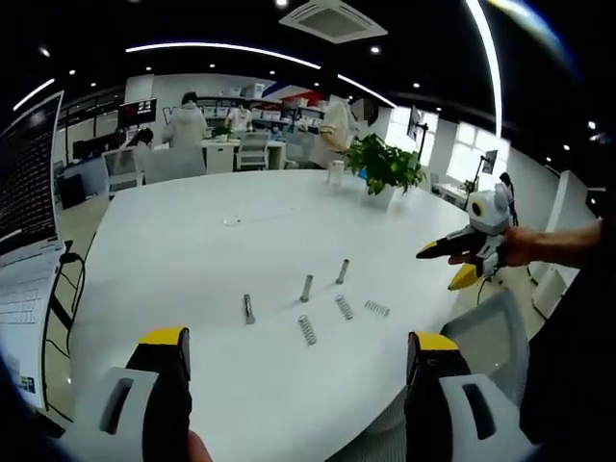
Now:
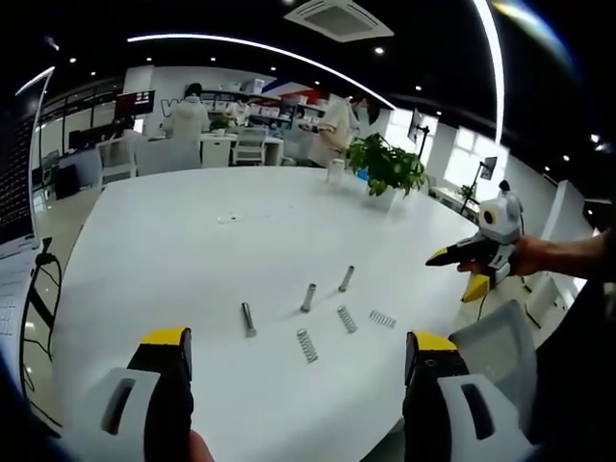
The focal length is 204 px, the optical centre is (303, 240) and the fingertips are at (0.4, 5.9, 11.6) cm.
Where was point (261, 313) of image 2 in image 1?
[263, 303]
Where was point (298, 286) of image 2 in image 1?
[297, 279]
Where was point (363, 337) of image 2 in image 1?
[360, 324]
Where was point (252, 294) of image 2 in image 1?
[254, 286]
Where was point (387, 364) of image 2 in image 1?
[383, 346]
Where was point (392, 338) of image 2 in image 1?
[387, 324]
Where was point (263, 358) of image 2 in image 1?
[264, 342]
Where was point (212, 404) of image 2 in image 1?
[213, 389]
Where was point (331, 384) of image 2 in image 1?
[329, 365]
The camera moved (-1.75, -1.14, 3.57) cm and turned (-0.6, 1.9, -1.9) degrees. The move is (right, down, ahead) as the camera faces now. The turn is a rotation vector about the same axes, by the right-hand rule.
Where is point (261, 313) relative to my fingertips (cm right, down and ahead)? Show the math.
In image 1: (263, 303)
Lens distortion: too large to triangulate
Depth ≈ 30.8 cm
Right of the camera ≈ -6.7 cm
Down from the camera ≈ 11.8 cm
Offset = (right, down, depth) - fingertips = (-6.7, 11.8, 30.8) - (0.4, 5.9, 11.6) = (-7.1, 5.9, 19.2) cm
Between the fingers? no
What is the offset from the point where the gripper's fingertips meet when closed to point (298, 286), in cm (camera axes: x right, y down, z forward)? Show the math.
In image 1: (297, 279)
Lens distortion: small
Without the rotation = (297, 279) rotated by (0.6, -1.9, 1.9) degrees = (289, 277)
Parallax in x = 289 - 298 = -9 px, too small to triangulate
Depth ≈ 38.1 cm
Right of the camera ≈ -0.8 cm
Down from the camera ≈ 8.7 cm
Offset = (right, down, depth) - fingertips = (-0.8, 8.7, 38.1) - (0.4, 5.9, 11.6) = (-1.2, 2.8, 26.5) cm
Between the fingers? no
